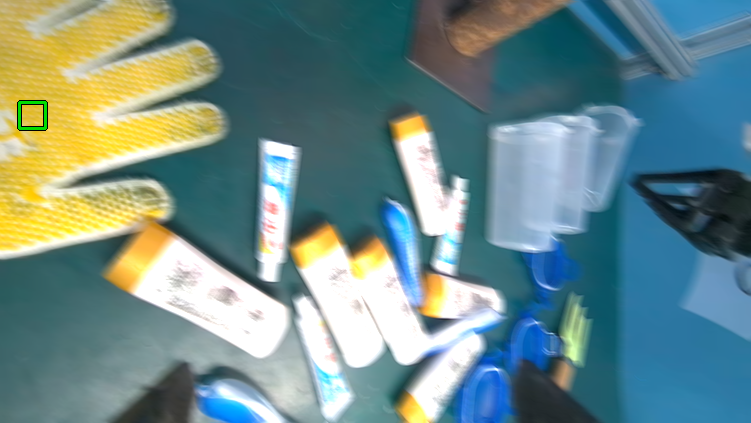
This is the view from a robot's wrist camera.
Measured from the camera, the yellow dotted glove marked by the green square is 18.6 cm away.
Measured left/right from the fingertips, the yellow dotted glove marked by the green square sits 18.9 cm to the left.
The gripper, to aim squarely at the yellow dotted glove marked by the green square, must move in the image up.
